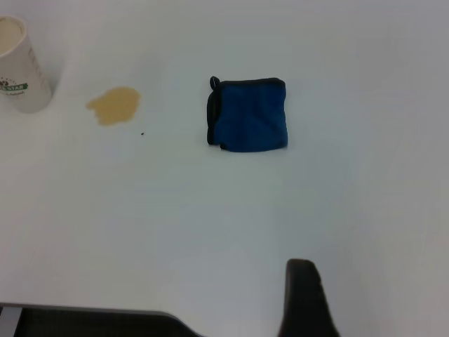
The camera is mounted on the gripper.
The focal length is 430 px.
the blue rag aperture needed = 109 millimetres
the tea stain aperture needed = 73 millimetres
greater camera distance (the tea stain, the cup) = the tea stain
